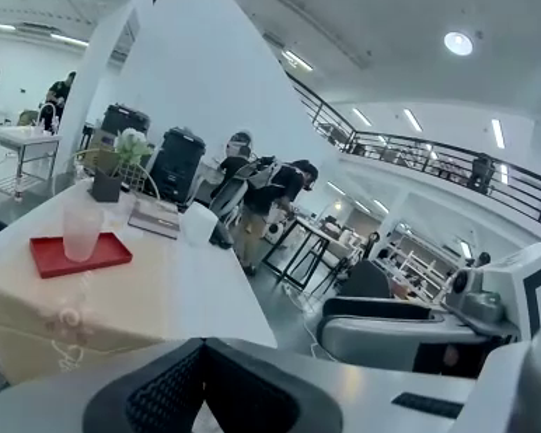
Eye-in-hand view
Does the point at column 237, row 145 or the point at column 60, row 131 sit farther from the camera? the point at column 237, row 145
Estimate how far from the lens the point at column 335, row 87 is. roughly 513 cm
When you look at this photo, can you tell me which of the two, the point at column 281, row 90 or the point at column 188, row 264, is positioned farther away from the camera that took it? the point at column 281, row 90
